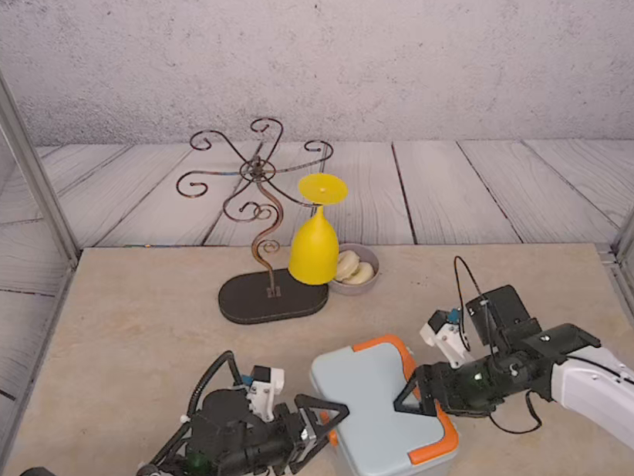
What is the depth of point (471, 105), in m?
1.026
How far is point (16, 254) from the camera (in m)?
1.056
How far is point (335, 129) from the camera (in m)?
1.064
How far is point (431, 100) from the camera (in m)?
1.019
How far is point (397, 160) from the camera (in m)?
1.112
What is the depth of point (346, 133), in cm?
106.9
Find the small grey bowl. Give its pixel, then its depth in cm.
(366, 255), 114.1 cm
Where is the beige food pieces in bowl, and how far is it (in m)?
(352, 269), 1.115 m
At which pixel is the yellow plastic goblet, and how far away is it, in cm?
(311, 256), 92.9 cm
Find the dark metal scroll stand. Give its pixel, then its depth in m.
(271, 296), 1.134 m
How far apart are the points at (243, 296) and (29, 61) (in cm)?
53.8
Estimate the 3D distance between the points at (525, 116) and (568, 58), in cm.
11.7
